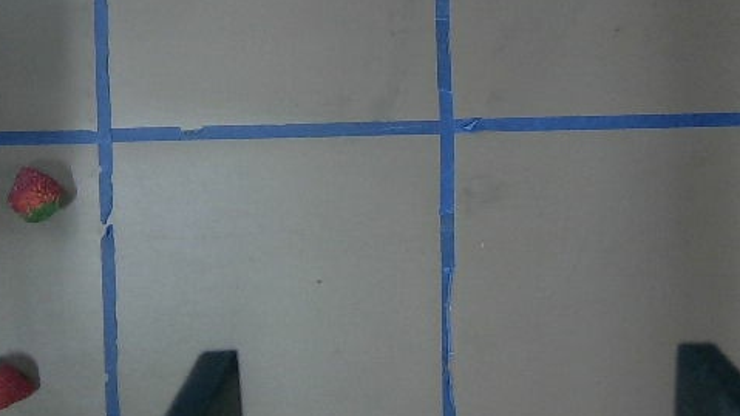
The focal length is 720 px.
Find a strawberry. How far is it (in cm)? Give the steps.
Position in the image: (34, 195)
Edge pixels: (13, 186), (57, 208)
Apparent size = √((57 − 13)² + (208 − 186)²) = 49 px
True size ≈ 3.2 cm
Distance from the camera = focal length × true size ÷ apparent size = 720 × 3.2 ÷ 49 = 47.0 cm
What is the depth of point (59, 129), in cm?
51.0
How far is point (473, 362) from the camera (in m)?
0.514
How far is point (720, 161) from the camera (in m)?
0.510
